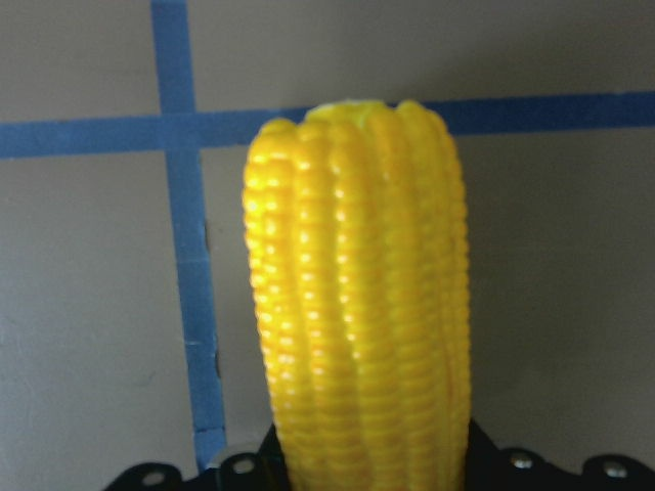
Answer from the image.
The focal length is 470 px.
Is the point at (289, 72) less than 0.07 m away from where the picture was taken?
no
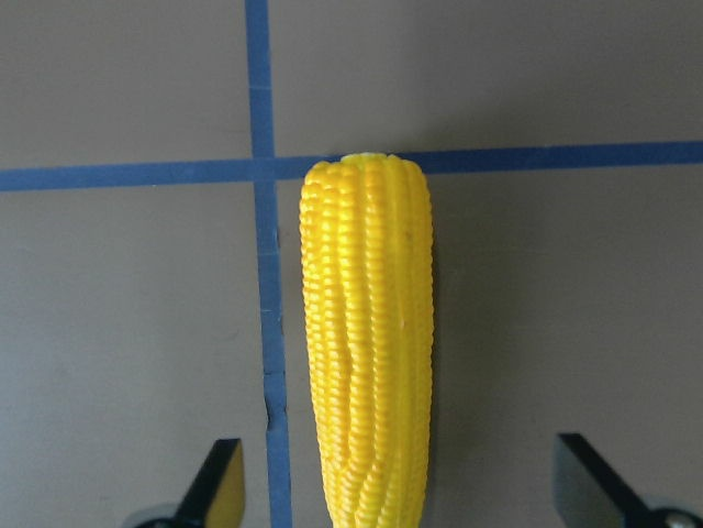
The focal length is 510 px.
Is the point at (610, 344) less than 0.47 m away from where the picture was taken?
yes
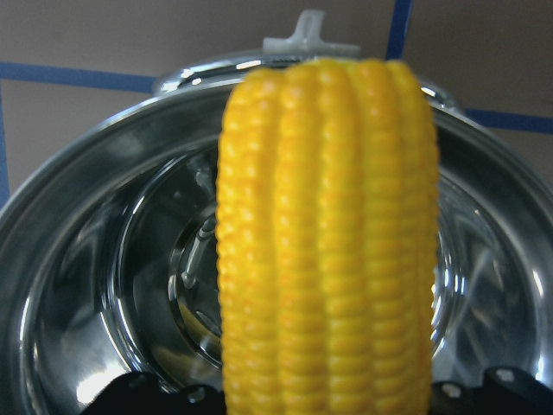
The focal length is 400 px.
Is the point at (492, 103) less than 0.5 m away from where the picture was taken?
yes
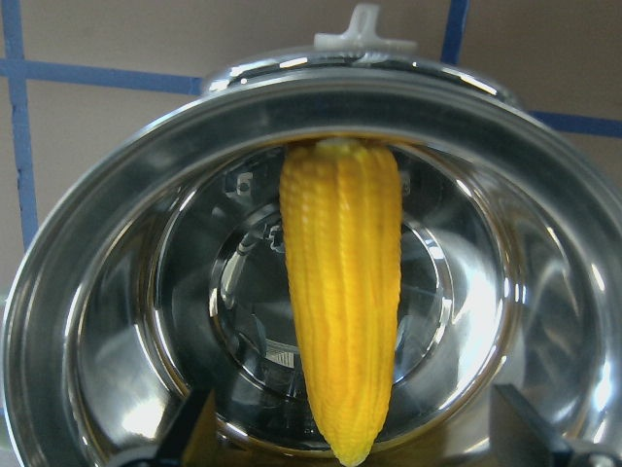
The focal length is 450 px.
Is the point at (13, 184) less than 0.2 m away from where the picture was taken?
no
